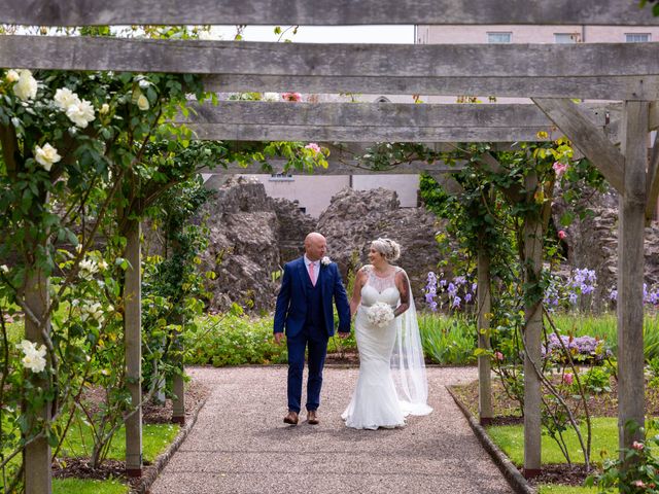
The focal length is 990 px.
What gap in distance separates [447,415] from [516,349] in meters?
1.99

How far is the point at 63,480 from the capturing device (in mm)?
6602

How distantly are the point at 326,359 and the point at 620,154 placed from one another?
9217 mm

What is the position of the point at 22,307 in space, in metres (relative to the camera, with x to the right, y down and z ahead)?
(-1.46, 0.29, 4.68)

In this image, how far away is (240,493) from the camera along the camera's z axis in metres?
6.74

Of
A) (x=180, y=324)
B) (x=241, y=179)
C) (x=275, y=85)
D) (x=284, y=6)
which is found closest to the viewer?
(x=284, y=6)

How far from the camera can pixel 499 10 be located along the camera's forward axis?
3.71 meters

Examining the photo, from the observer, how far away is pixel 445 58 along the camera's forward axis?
446cm

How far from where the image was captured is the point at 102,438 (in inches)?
275

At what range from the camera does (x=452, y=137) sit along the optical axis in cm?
755

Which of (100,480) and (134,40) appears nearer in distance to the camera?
(134,40)

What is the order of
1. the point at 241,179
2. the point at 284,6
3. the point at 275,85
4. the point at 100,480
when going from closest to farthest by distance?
1. the point at 284,6
2. the point at 275,85
3. the point at 100,480
4. the point at 241,179

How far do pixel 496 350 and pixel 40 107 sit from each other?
5.60 meters

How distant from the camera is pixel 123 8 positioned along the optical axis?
380 cm

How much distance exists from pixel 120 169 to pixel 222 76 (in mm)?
806

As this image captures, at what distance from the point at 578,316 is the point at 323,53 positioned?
11319 millimetres

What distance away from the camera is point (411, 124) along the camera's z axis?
6.91 meters

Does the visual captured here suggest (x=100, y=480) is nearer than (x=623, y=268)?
No

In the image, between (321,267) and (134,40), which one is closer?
(134,40)

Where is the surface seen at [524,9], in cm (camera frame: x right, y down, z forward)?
(73, -89, 370)

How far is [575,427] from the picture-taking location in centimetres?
679

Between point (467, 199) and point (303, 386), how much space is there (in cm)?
387

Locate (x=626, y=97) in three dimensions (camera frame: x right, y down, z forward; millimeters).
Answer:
(1454, -733, 4832)
